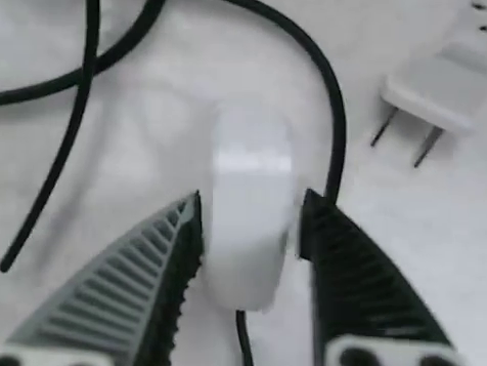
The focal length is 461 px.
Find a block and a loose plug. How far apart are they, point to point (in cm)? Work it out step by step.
Block: pixel (246, 184), depth ≈ 10.2 cm
Loose plug: pixel (439, 88), depth ≈ 11.3 cm
Gap across the image ≈ 5.2 cm
Depth gap = 11.3 − 10.2 = 1.1 cm
Distance = √(gap across the image² + depth gap²) = √(5.2² + 1.1²) = 5.3 cm
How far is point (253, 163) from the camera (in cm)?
10.2
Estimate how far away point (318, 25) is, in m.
0.124
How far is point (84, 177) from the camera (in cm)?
14.6
